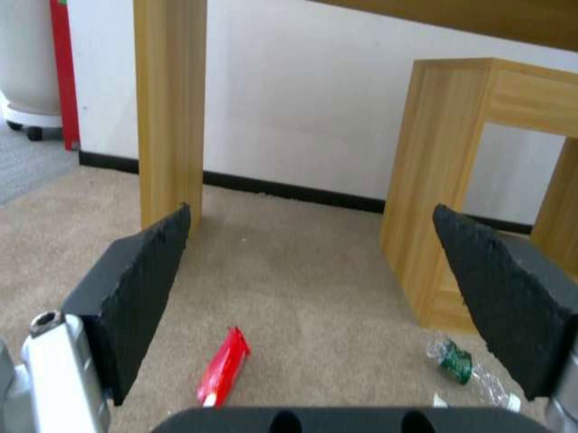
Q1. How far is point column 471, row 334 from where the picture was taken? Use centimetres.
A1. The depth is 72.3 centimeters.

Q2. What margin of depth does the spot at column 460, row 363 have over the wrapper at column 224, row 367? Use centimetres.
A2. The spot at column 460, row 363 sits 8.9 centimeters further back.

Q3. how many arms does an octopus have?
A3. Eight.

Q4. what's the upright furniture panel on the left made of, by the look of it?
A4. It looks like light-coloured wood or a wood laminate.

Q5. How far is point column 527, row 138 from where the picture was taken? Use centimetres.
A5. Point column 527, row 138 sits about 120.9 centimeters away.

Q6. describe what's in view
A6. A gripper's dark fingers frame a carpeted floor with a shiny red item and a clear and green plastic item lying near wooden furniture, with a white wall behind.

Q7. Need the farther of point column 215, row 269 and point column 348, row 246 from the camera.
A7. Point column 348, row 246 sits farther back.

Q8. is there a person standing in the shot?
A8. No, nobody in view.

